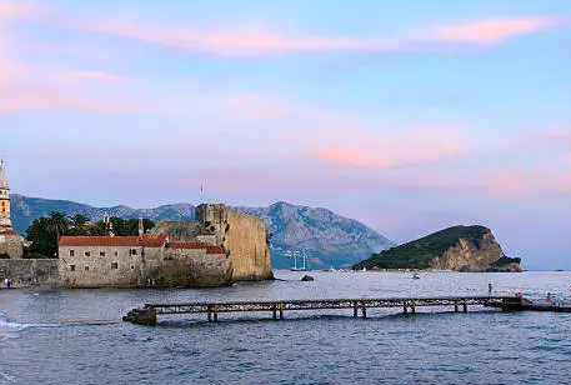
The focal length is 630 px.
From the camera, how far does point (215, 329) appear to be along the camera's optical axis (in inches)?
2255

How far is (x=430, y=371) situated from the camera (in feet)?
120

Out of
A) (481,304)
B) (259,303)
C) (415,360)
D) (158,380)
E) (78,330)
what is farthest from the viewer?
(481,304)

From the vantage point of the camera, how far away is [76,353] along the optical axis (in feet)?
133

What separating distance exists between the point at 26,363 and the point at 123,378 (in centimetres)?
675

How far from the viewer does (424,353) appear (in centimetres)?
4342

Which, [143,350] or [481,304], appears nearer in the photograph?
[143,350]

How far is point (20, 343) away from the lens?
4351cm

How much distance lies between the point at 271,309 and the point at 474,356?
97.1 ft

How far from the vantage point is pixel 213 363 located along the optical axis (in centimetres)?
3902

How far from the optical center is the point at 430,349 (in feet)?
149

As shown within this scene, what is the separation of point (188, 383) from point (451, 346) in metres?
22.3

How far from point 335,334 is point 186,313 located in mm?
16338

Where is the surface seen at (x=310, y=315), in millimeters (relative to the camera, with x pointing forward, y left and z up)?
(70795, -2818, -13928)

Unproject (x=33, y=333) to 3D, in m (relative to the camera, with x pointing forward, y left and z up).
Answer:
(48.81, 19.72, -11.00)

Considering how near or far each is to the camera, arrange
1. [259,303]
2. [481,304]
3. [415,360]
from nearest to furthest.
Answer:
[415,360] < [259,303] < [481,304]

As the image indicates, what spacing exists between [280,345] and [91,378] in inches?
687

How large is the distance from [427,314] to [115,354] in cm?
4308

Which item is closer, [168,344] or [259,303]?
[168,344]

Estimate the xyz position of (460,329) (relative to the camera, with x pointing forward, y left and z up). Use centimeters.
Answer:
(5821, -1621, -1271)

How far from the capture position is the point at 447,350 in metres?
44.7

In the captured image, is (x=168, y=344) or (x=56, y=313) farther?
(x=56, y=313)

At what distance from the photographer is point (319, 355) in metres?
42.2
